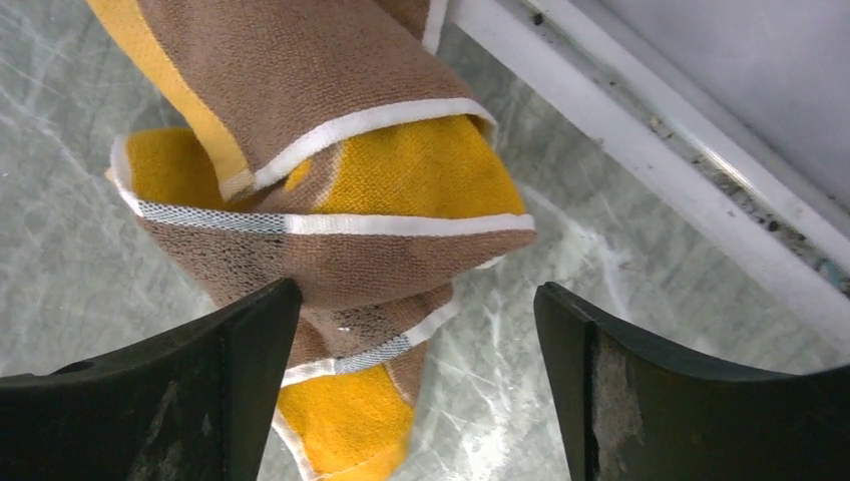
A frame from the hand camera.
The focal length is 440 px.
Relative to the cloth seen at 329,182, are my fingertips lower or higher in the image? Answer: The fingertips are lower in the image.
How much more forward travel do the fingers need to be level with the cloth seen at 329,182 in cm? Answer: 1.6 cm forward.
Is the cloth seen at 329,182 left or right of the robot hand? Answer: I'd say left.
